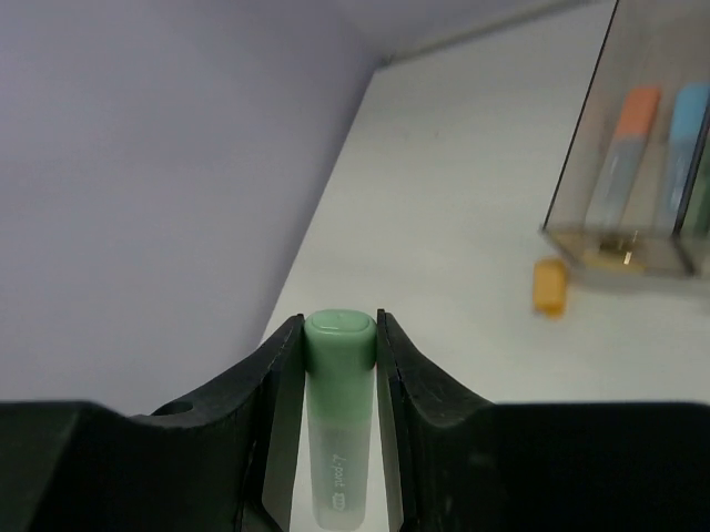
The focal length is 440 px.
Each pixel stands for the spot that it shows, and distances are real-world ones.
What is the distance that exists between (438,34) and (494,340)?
461 mm

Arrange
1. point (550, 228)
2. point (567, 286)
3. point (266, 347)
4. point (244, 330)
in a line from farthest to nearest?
point (244, 330)
point (567, 286)
point (550, 228)
point (266, 347)

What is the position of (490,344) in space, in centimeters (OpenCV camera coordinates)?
(11.1, 6.2, 36.5)

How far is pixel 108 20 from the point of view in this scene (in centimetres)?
46.7

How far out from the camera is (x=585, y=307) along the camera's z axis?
323mm

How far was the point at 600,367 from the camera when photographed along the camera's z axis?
0.985 feet

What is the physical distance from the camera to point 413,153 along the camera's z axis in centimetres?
53.7

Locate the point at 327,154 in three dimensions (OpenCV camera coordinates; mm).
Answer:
(-45, -175, 668)

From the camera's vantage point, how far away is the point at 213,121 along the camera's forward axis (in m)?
0.553

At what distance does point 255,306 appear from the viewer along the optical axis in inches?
24.61

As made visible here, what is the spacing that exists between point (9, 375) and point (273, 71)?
47.6cm

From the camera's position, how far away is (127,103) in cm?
48.9

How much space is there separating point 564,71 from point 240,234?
1.398 feet

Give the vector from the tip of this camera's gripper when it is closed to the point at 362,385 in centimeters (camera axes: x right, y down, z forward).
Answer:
(0.7, 2.1, 0.1)

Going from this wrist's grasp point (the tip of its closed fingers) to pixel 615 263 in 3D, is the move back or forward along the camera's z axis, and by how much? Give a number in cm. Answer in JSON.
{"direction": "forward", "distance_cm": 13.5}

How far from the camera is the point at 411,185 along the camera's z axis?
516mm

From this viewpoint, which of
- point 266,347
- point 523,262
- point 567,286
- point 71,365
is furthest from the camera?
point 71,365

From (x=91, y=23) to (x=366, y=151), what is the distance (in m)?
0.345

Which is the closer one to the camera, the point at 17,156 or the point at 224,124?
the point at 17,156

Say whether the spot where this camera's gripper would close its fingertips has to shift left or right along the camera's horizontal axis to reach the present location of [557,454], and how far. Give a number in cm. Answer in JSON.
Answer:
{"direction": "right", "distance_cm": 2.0}

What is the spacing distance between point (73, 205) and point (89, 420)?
1.727 feet

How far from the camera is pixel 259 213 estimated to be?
1.998 feet

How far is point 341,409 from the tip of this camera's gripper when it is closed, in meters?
0.031

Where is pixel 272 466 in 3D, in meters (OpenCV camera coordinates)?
(-0.016, 0.038, 0.084)

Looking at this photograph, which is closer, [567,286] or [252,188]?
[567,286]

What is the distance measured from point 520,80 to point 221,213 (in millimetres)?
391

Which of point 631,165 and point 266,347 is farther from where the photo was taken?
point 631,165
